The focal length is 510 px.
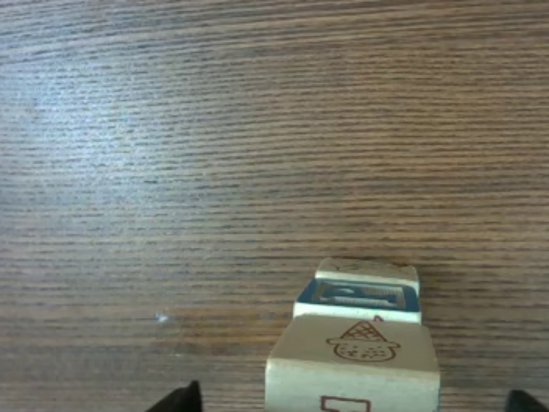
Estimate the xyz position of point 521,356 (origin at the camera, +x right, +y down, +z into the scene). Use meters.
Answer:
(0.085, 0.052, 0.161)

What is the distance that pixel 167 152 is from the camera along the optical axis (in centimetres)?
18.5

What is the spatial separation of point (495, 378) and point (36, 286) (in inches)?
6.68

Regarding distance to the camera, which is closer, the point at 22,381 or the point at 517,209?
the point at 517,209

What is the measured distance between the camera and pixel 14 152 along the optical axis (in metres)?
0.198

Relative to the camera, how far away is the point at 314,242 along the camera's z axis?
17.5 centimetres

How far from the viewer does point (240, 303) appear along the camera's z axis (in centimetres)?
18.3

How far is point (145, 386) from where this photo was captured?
0.635ft

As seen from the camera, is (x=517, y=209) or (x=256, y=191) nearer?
(x=517, y=209)

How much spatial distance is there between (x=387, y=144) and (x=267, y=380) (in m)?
0.103

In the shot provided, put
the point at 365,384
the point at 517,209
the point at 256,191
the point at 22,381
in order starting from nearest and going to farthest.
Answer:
the point at 365,384
the point at 517,209
the point at 256,191
the point at 22,381

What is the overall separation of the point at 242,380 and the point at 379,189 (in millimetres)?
85

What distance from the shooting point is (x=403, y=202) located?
16.7 cm

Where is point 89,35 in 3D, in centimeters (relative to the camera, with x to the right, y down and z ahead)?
(-6.3, -5.9, 18.9)

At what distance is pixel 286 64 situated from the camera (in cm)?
17.3

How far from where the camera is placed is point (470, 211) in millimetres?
162

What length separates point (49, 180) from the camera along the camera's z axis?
0.644ft

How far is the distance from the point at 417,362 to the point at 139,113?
0.137 meters

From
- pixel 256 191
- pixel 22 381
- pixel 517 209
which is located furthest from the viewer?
pixel 22 381

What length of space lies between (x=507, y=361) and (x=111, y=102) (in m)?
0.165

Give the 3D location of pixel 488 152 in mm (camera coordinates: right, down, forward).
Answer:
(71, -18, 160)

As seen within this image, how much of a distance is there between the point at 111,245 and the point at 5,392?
0.241ft

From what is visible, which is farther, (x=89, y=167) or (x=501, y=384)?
(x=89, y=167)
